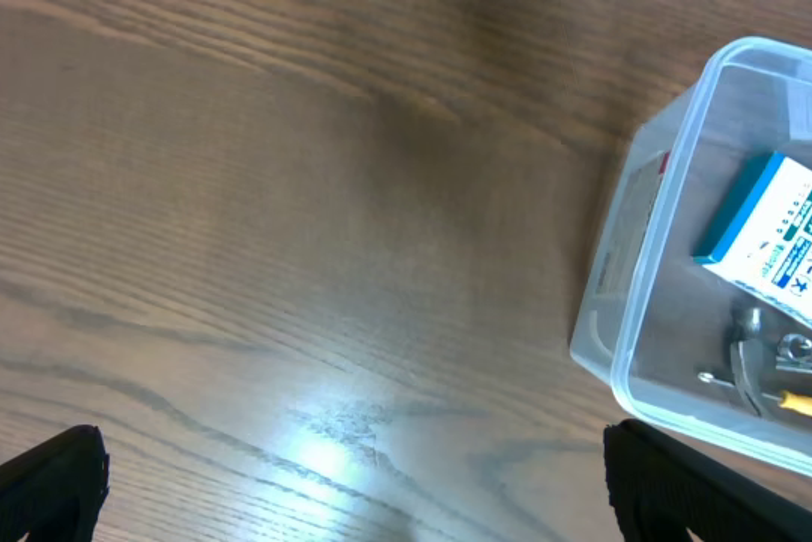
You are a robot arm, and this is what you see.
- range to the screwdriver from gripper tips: 35.0 centimeters
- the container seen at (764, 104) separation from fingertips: 31.4 centimeters
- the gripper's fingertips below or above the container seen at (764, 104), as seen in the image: below
